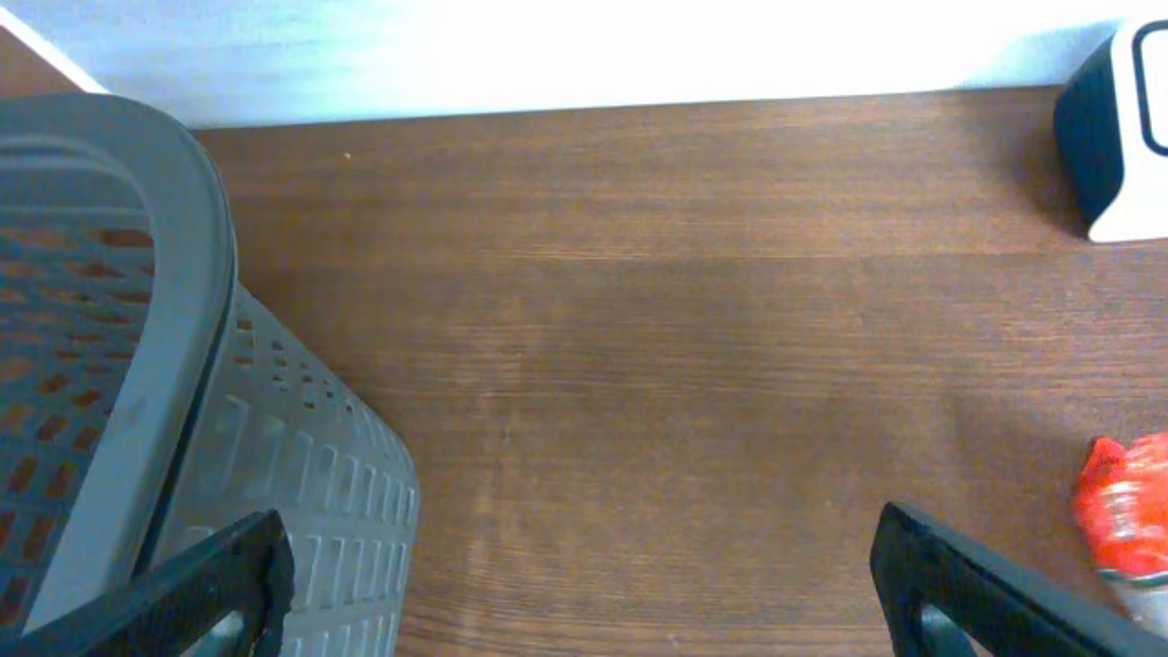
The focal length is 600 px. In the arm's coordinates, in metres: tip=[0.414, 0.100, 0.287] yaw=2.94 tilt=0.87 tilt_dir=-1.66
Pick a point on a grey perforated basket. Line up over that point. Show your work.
Grey perforated basket: pixel (179, 420)
Spot straight below the gripper: (645, 575)
Error right in the picture ≈ -0.100 m
Error up in the picture ≈ 0.029 m
Picture right, in the arm's axes = (cos(yaw), sin(yaw)) = (cos(2.94), sin(2.94)) = (-0.980, 0.200)
Picture up, in the arm's axes = (-sin(yaw), cos(yaw)) = (-0.200, -0.980)
Move = error right * picture right + error up * picture up = -0.100 * (-0.980, 0.200) + 0.029 * (-0.200, -0.980) = (0.092, -0.048) m
Target = tip + move = (0.414, 0.100) + (0.092, -0.048) = (0.506, 0.052) m
Length of the move = sqrt(0.092^2 + (-0.048)^2) = 0.104 m
Already lined up (within 0.02 m)? 0.104 >= 0.02, so no
